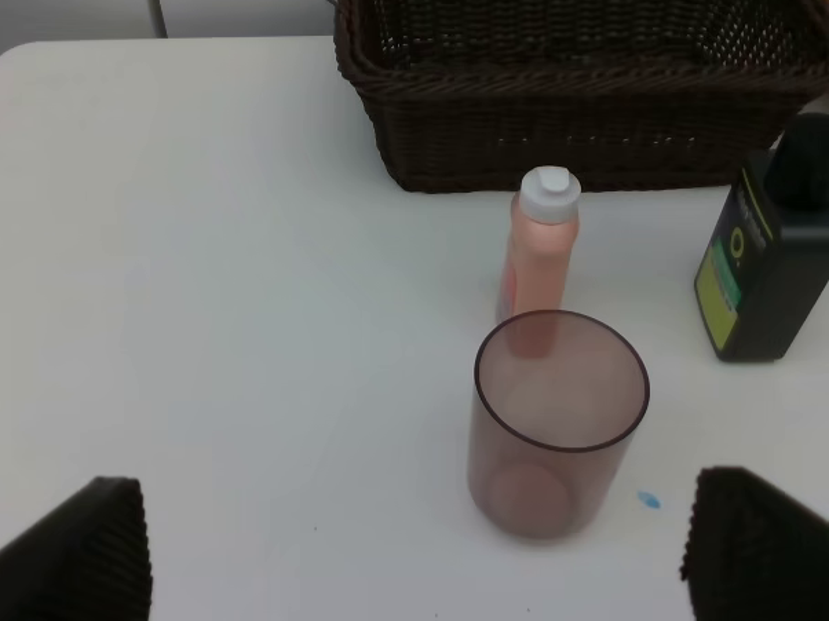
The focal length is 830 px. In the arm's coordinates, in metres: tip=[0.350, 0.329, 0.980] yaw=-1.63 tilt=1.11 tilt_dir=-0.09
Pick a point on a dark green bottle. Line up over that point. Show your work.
Dark green bottle: at (763, 270)
Where the gripper would land: below the picture
Error right in the picture ~ 0.185 m
Error up in the picture ~ 0.211 m
Picture right, in the arm's axes = (cos(yaw), sin(yaw)) = (cos(-1.63), sin(-1.63)) = (-0.059, -0.998)
Picture up, in the arm's axes = (-sin(yaw), cos(yaw)) = (0.998, -0.059)
Move = error right * picture right + error up * picture up = 0.185 * (-0.059, -0.998) + 0.211 * (0.998, -0.059) = (0.200, -0.197) m
Goal = tip + move = (0.350, 0.329) + (0.200, -0.197) = (0.550, 0.132) m
Distance to move = sqrt(0.200**2 + (-0.197)**2) = 0.281 m
Already lined up (within 0.02 m)? 0.281 >= 0.02, so no
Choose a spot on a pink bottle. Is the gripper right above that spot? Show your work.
Pink bottle: at (540, 255)
Where the gripper would land: below the picture
Error right in the picture ~ 0.079 m
Error up in the picture ~ 0.219 m
Picture right, in the arm's axes = (cos(yaw), sin(yaw)) = (cos(-1.63), sin(-1.63)) = (-0.059, -0.998)
Picture up, in the arm's axes = (-sin(yaw), cos(yaw)) = (0.998, -0.059)
Move = error right * picture right + error up * picture up = 0.079 * (-0.059, -0.998) + 0.219 * (0.998, -0.059) = (0.214, -0.092) m
Goal = tip + move = (0.350, 0.329) + (0.214, -0.092) = (0.564, 0.237) m
Distance to move = sqrt(0.214**2 + (-0.092)**2) = 0.233 m
Lined up (within 0.02 m)? 0.233 >= 0.02, so no
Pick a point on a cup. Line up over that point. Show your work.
Cup: at (557, 422)
Where the gripper would land: below the picture
Error right in the picture ~ 0.090 m
Error up in the picture ~ 0.158 m
Picture right, in the arm's axes = (cos(yaw), sin(yaw)) = (cos(-1.63), sin(-1.63)) = (-0.059, -0.998)
Picture up, in the arm's axes = (-sin(yaw), cos(yaw)) = (0.998, -0.059)
Move = error right * picture right + error up * picture up = 0.090 * (-0.059, -0.998) + 0.158 * (0.998, -0.059) = (0.152, -0.099) m
Goal = tip + move = (0.350, 0.329) + (0.152, -0.099) = (0.502, 0.230) m
Distance to move = sqrt(0.152**2 + (-0.099)**2) = 0.181 m
Already lined up (within 0.02 m)? 0.181 >= 0.02, so no
